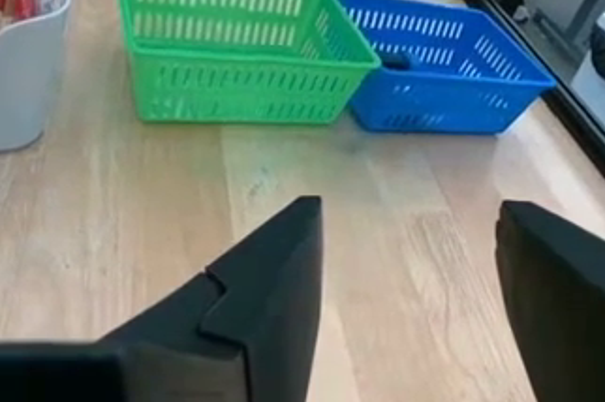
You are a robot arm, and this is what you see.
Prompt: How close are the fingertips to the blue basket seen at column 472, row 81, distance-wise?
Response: About 31.2 centimetres.

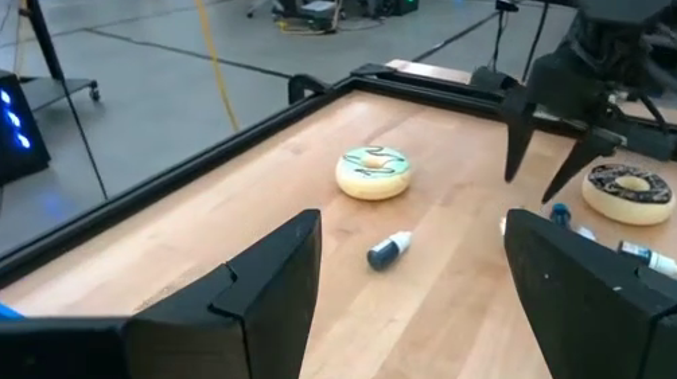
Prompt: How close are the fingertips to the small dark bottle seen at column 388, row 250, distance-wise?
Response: About 27.1 centimetres.

